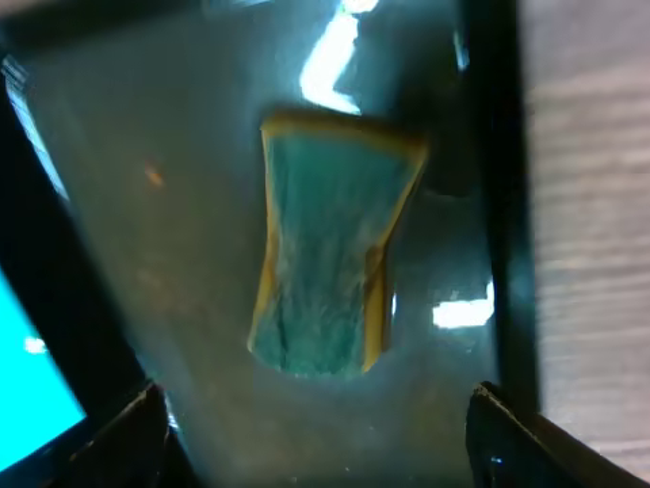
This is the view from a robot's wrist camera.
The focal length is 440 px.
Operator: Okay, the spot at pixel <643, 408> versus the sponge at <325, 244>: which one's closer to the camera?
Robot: The sponge at <325, 244>.
